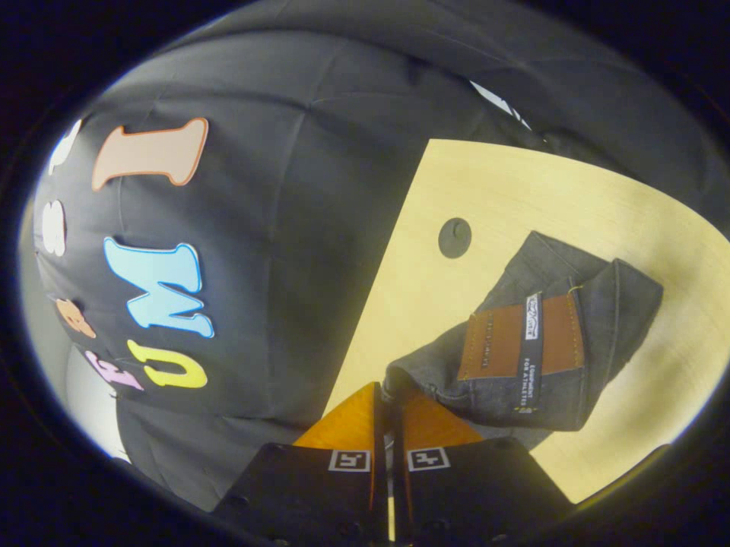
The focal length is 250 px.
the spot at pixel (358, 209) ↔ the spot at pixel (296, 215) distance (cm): 16.4
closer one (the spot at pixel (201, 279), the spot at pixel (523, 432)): spot at pixel (523, 432)
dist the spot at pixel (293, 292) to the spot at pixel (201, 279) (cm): 27.5
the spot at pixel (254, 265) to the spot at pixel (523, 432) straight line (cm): 67.2
